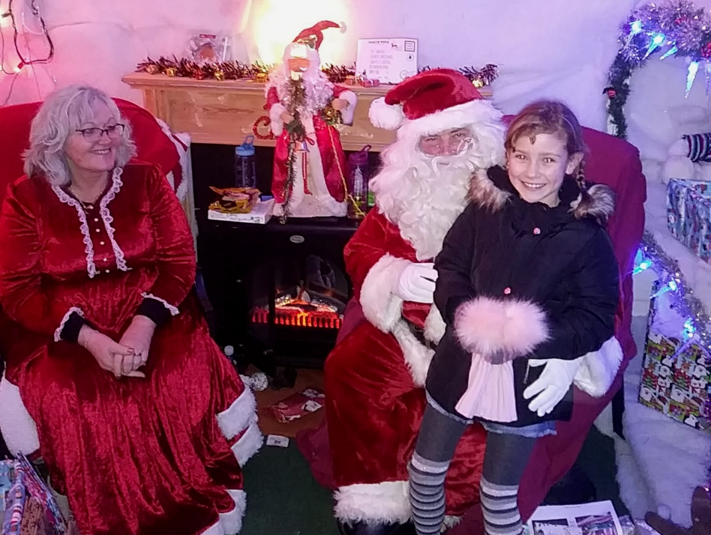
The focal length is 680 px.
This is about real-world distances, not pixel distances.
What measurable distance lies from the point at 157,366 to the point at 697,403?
1.83 metres

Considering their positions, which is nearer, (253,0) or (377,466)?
(377,466)

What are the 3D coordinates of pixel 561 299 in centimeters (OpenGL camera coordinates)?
(46, -7, -152)

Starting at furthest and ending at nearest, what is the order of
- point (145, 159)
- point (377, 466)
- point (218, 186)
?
point (218, 186) → point (145, 159) → point (377, 466)

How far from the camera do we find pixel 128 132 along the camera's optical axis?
2137 millimetres

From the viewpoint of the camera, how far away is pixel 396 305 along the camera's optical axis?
77.9 inches

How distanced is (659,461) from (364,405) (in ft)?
3.46

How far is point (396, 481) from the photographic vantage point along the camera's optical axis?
6.28 ft

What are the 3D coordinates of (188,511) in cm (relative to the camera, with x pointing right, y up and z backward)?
(-49, -71, -198)

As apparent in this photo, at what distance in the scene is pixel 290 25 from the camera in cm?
281

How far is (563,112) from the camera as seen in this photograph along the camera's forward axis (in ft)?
4.84

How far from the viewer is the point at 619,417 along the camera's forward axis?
2518mm

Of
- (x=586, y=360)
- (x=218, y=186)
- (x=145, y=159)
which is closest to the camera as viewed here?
(x=586, y=360)

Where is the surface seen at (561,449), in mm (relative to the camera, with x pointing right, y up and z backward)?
(576, -509, -1908)

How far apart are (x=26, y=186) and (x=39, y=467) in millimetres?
1010

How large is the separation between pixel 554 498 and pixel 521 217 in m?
1.12

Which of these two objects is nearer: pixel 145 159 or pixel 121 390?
pixel 121 390

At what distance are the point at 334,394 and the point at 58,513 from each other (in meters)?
0.82

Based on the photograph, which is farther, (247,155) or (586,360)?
(247,155)

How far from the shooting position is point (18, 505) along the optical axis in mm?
1635

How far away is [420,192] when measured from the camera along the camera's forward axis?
191 centimetres

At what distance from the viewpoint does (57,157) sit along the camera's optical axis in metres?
2.00

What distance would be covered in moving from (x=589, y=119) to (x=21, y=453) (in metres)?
2.40
